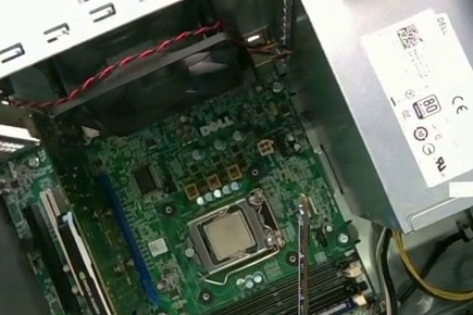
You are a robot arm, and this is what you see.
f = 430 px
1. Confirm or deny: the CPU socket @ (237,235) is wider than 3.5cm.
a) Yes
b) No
a
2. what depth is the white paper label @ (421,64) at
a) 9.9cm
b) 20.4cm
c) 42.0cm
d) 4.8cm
b
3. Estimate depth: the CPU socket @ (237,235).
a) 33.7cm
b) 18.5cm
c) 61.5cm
a
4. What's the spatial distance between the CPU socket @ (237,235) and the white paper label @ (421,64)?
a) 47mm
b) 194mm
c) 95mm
b
